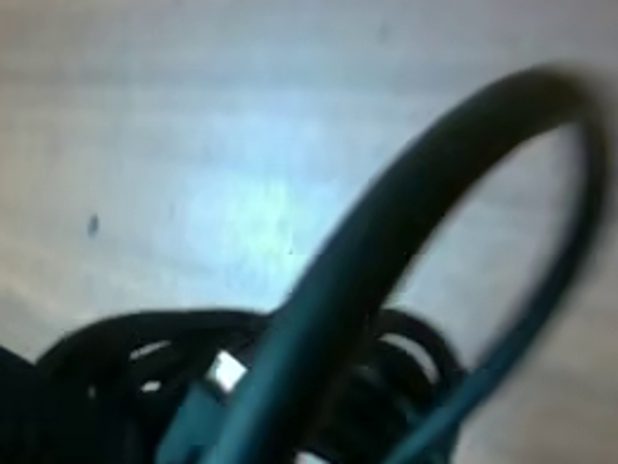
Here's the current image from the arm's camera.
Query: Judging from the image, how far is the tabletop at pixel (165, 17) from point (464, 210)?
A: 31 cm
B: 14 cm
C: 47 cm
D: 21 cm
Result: D: 21 cm
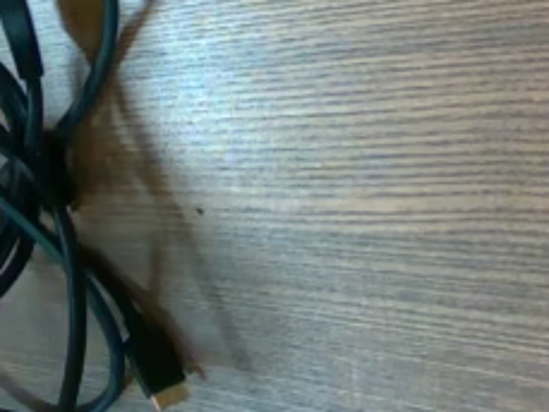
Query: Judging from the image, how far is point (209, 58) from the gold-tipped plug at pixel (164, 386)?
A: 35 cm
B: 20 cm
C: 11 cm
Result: C: 11 cm
